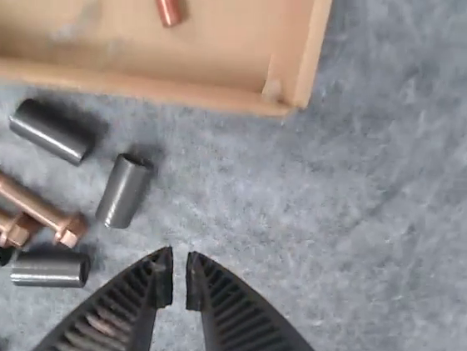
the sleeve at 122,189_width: 19 mm
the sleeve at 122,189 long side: 36 mm
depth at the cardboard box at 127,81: 158 mm
